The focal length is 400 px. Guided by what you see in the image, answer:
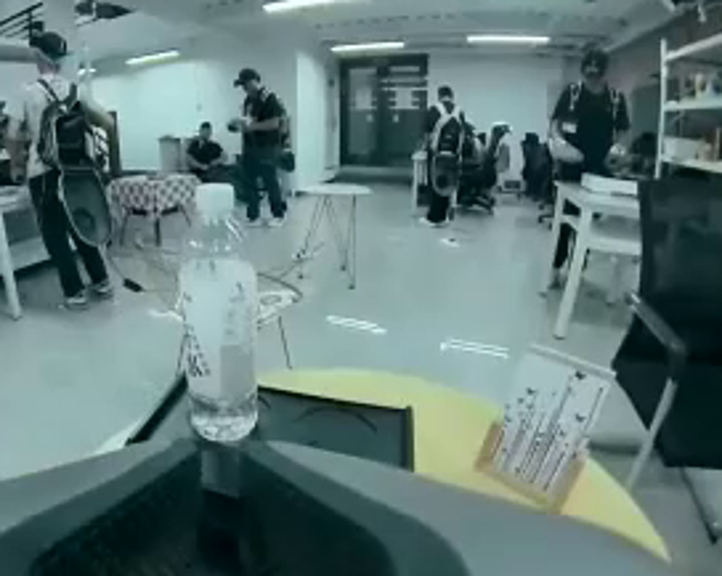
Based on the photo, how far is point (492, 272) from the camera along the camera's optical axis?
3345 millimetres

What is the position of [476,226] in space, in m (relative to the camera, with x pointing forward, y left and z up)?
(4.726, -1.331, 0.674)

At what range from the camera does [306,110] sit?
203.67 inches

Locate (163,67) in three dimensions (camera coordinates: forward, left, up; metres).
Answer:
(4.451, 2.530, 3.042)

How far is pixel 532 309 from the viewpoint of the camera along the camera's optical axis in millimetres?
2722

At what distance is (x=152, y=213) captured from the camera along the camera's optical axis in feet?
10.580

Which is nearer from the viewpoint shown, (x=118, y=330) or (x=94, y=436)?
(x=94, y=436)

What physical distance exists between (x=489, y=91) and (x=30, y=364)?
6287 mm

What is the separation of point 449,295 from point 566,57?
15.547 feet

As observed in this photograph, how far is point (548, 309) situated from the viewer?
107.38 inches

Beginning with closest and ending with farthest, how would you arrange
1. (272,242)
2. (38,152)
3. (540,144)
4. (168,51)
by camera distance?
(38,152)
(272,242)
(168,51)
(540,144)

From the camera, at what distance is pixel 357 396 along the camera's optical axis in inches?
21.14

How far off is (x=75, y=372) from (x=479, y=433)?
1794mm

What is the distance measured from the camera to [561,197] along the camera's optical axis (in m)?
2.661

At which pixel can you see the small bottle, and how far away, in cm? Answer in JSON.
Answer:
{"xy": [221, 335], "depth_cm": 29.6}

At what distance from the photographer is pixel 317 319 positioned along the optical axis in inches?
94.15

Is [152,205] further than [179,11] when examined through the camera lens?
No

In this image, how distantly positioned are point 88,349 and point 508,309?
8.338ft
